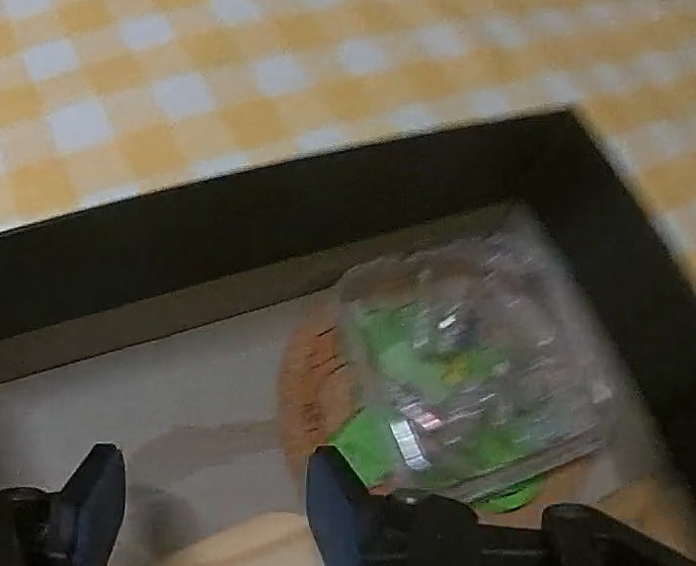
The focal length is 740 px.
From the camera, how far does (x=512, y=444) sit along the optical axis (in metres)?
0.201

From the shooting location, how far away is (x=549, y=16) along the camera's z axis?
1.118ft

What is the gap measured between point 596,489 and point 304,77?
18.0 centimetres

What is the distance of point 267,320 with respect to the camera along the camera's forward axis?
21.8 centimetres

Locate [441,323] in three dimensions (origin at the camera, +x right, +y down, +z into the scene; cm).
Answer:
(2.7, 1.2, 21.4)

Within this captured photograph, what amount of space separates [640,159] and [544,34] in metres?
0.077

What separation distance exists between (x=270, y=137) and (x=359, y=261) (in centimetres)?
6.6

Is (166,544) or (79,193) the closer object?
(166,544)

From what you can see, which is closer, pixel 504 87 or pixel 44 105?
pixel 44 105

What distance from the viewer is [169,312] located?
0.653 feet

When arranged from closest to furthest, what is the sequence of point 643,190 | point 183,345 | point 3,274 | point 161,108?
point 3,274
point 183,345
point 161,108
point 643,190

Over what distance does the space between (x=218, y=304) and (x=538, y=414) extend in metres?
0.097

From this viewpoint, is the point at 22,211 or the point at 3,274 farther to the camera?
the point at 22,211

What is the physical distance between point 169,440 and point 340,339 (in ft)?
0.181

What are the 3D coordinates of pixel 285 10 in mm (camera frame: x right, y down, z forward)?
(-23, -114, 293)

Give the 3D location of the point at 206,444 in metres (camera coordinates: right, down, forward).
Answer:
(-0.038, 0.044, 0.196)

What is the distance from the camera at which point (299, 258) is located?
0.673ft

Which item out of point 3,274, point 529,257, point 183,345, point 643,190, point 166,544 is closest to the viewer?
point 3,274

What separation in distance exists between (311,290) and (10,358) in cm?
9.0

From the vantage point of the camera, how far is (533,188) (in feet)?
0.745

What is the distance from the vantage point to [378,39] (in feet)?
0.976

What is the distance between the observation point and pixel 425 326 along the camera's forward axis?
0.696ft

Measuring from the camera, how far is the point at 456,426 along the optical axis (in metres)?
0.199
